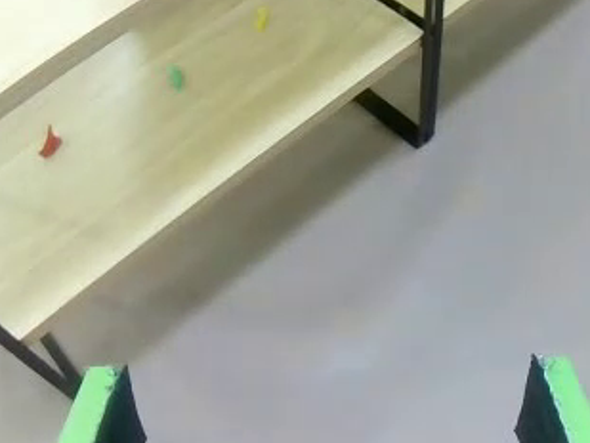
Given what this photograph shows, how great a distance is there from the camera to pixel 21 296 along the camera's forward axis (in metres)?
0.409

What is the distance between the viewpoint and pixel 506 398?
509 mm

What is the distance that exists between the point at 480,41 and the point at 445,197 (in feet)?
0.588

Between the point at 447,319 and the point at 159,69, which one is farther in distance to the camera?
the point at 447,319

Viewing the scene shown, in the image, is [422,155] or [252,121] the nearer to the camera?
[252,121]

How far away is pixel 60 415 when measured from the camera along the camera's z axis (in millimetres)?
538

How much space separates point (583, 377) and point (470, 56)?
322mm

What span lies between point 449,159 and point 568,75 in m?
0.156

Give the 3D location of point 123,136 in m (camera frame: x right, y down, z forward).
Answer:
(-0.115, -0.056, 0.451)

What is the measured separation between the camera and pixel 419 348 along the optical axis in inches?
21.04

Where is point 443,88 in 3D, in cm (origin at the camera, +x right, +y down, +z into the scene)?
(13.9, -12.4, 63.1)

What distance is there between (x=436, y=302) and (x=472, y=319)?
0.033 metres

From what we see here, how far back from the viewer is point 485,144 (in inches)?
23.73

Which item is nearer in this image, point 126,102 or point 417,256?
point 126,102

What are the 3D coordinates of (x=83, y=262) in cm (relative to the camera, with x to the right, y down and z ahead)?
(-13.1, 2.6, 41.5)

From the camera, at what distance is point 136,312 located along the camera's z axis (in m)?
0.569

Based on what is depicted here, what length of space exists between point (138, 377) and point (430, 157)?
31.3cm

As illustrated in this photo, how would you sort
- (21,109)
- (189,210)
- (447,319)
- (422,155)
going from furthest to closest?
(422,155) > (447,319) > (21,109) > (189,210)

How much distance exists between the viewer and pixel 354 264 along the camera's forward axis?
56.9cm

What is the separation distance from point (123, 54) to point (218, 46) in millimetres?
71

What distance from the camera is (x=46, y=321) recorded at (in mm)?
403

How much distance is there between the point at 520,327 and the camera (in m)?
0.531

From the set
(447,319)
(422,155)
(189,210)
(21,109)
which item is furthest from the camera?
(422,155)
